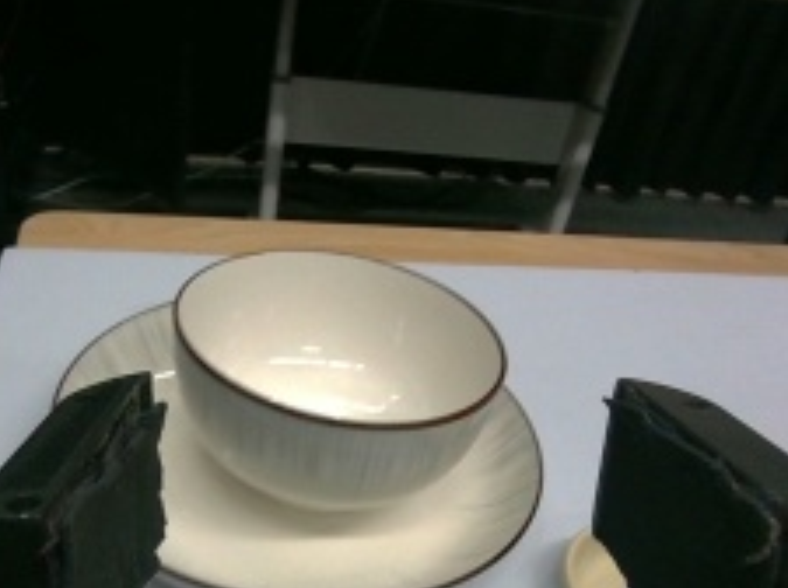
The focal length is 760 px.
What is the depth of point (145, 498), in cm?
9.4
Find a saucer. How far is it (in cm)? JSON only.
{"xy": [288, 561], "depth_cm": 25.6}
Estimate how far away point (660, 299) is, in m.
0.477
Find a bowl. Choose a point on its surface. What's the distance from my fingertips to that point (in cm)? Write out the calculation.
Where the fingertips would meet: at (376, 457), depth ≈ 11.4 cm
Bowl: at (341, 358), depth ≈ 31.7 cm
Ahead = object depth - fingertip depth = 31.7 - 11.4 = 20.3 cm
Right of the fingertips ≈ 0.3 cm
Down from the fingertips ≈ -2.7 cm
Total distance = √(ahead² + right² + down²) = √(20.3² + 0.3² + (-2.7)²) = 20.5 cm
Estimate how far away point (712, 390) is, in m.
0.400
